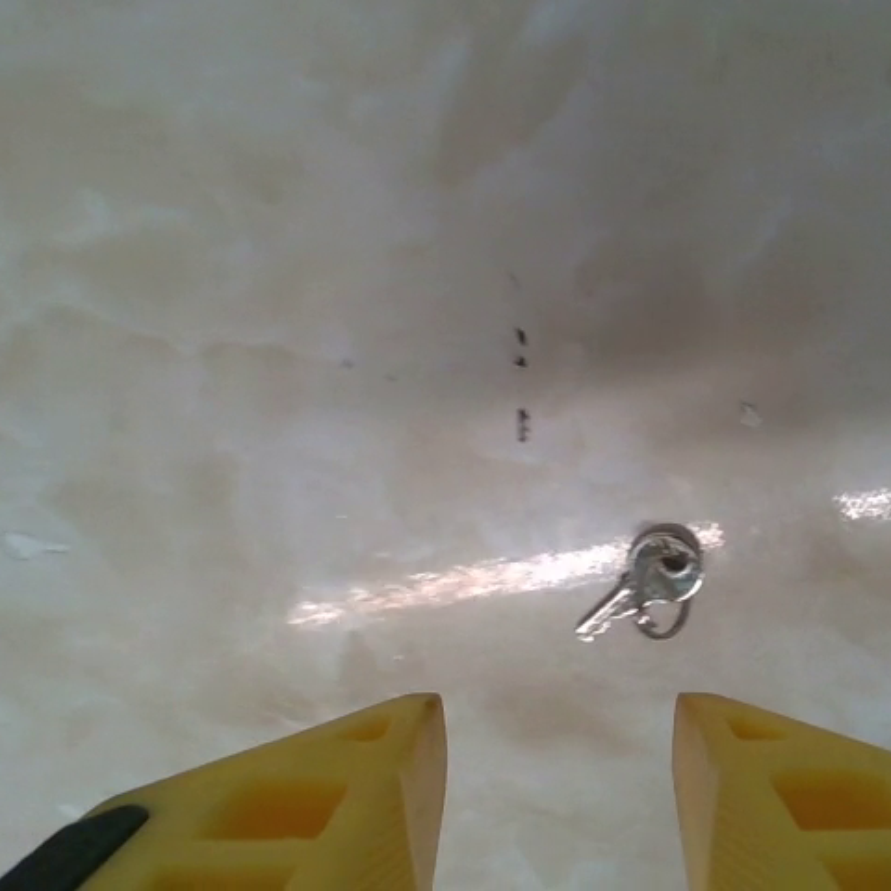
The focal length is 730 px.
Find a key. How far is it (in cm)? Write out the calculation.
Position in the image: (645, 580)
Opposite edges: (621, 574), (686, 617)
Size in the image = √((686 − 621)² + (617 − 574)²) = 78 px
Real size ≈ 1.6 cm
Distance = focal length × real size / size in the image = 730 × 1.6 / 78 = 15.0 cm
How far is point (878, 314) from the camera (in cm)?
11.8
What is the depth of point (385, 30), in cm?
11.2
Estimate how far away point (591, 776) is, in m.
0.16
